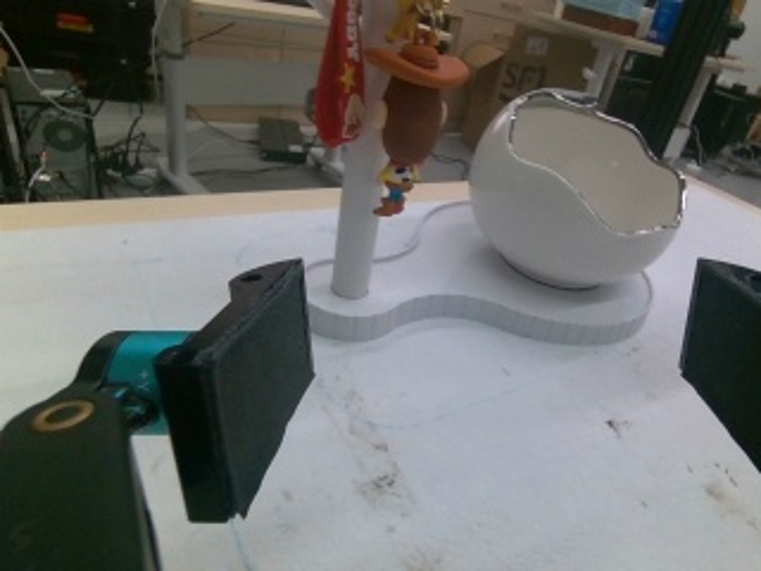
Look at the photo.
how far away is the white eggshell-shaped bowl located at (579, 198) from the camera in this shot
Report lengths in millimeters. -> Estimated at 274 millimeters.
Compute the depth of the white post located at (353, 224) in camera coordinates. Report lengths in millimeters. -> It's about 254 millimeters away.
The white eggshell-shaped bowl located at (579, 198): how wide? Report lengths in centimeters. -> Around 12.7 centimeters, I'd say.
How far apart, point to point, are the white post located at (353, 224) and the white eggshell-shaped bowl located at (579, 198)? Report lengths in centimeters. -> Straight line: 11.9 centimeters.
